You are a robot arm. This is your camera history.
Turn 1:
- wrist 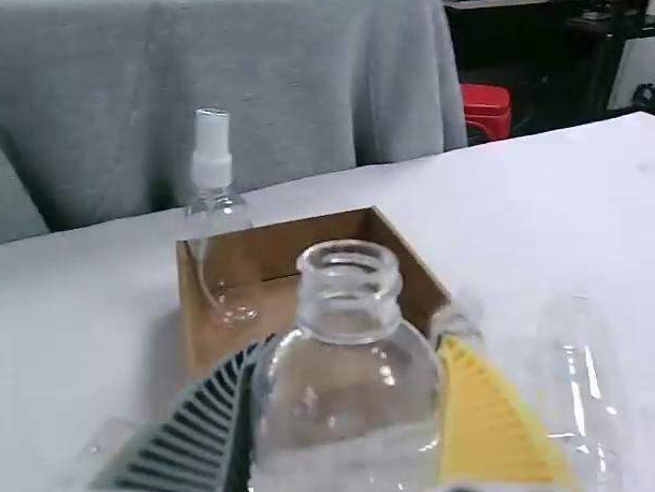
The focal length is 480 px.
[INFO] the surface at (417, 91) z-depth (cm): 53.0
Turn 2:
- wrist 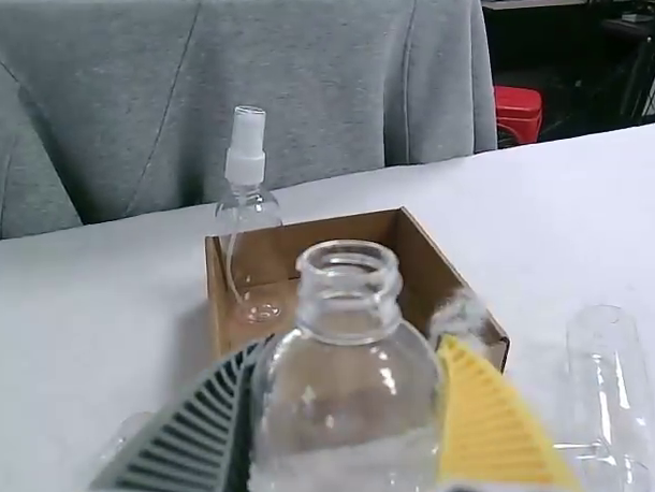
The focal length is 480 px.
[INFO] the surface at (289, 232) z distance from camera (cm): 37.1
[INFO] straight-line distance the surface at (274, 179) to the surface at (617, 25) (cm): 171.2
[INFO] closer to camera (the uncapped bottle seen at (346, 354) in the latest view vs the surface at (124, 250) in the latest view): uncapped bottle seen at (346, 354) in the latest view
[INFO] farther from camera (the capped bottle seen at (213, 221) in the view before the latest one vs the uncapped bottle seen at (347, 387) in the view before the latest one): capped bottle
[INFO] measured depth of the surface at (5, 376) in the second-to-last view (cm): 33.1
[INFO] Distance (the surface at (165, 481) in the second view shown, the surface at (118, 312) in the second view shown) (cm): 33.3
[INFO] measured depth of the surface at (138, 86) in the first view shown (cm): 42.2
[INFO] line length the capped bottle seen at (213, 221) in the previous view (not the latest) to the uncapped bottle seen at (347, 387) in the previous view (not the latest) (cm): 21.2
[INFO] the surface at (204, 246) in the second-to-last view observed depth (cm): 32.1
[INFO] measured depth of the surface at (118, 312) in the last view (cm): 38.1
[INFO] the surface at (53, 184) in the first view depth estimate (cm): 45.5
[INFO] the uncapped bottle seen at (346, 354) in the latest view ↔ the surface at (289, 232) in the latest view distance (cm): 27.8
